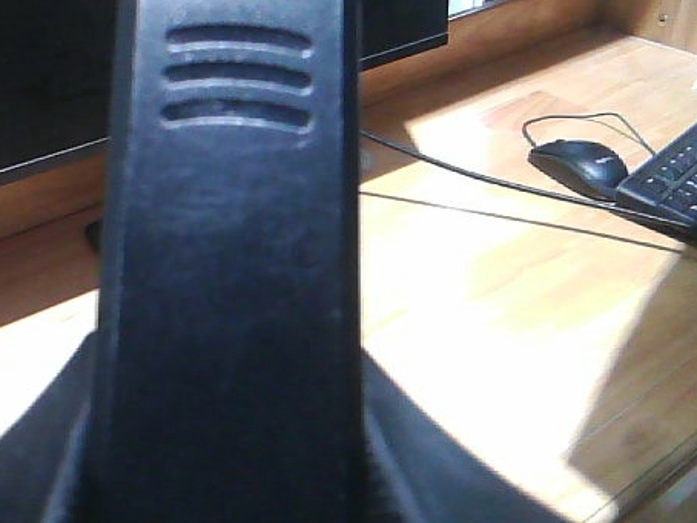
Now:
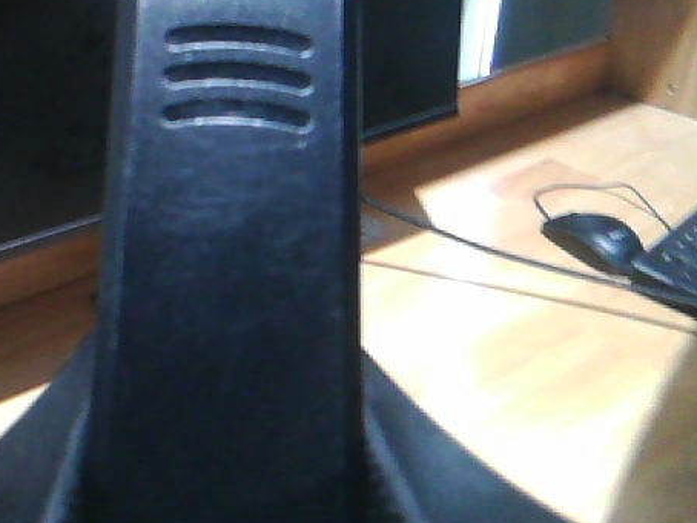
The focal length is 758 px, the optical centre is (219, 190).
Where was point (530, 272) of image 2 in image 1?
[517, 198]
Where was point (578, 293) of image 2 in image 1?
[563, 217]
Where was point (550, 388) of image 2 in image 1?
[533, 306]
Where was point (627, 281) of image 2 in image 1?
[610, 204]
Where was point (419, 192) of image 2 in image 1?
[411, 124]
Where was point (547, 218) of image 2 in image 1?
[534, 146]
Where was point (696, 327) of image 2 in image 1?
[676, 245]
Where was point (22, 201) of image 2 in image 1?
[13, 127]
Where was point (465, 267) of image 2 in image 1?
[453, 195]
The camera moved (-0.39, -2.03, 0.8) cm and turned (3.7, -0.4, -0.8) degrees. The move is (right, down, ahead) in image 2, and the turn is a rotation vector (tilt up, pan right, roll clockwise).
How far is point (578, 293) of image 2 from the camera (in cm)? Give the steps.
In image 1: (563, 217)
Lens distortion: small
With the camera's turn undone = (563, 217) rotated by (-3.7, 0.4, 0.8) degrees = (570, 271)
Parallax in y = 271 − 293 = -22 px
Pixels from centre = 271 − 190 = 81 px
Depth = (focal length × move down − pixels from centre × move ahead) / parallax = (758 × (-2.03) − 81 × 0.8) / (-22) = (-1538.74 − 64.8) / (-22) = -1603.54 / (-22) = 72.9 cm
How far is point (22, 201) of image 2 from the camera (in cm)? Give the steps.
In image 1: (13, 127)
Lens distortion: small
With the camera's turn undone = (13, 127) rotated by (-3.7, 0.4, 0.8) degrees = (20, 173)
Parallax in y = 173 − 201 = -28 px
Pixels from centre = 173 − 190 = -17 px
Depth = (focal length × move down − pixels from centre × move ahead) / parallax = (758 × (-2.03) − (-17) × 0.8) / (-28) = (-1538.74 − (-13.6)) / (-28) = -1525.14 / (-28) = 54.5 cm
